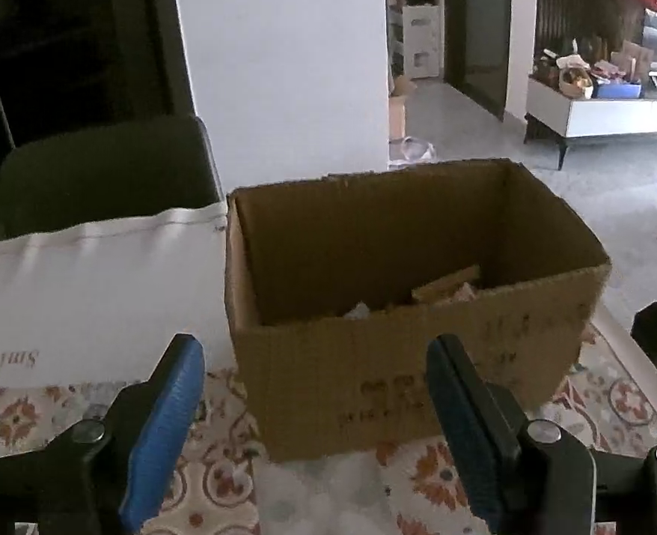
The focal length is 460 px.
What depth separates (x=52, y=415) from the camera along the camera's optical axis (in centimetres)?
35.2

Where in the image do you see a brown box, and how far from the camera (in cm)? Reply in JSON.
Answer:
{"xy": [417, 315], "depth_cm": 23.3}

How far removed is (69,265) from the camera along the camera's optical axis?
527mm

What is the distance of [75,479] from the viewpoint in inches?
2.55

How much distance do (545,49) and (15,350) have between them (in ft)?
8.31

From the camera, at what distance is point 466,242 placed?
1.287 feet

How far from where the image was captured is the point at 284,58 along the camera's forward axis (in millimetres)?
1221

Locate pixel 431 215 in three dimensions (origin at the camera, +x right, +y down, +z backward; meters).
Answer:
(0.084, -0.042, -0.369)

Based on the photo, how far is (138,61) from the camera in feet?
4.16

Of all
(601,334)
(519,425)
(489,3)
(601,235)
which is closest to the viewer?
(519,425)

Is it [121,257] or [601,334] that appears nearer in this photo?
[601,334]

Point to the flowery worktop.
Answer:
(185, 473)

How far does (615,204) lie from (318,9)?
163.1 centimetres

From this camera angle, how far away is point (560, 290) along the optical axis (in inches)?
9.54

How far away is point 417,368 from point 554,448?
192 millimetres

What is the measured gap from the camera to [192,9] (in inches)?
42.28

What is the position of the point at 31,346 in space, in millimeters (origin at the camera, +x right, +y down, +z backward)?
(-318, 92, -417)

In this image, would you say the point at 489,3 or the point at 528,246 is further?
the point at 489,3

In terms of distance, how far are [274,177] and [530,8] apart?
1.73m
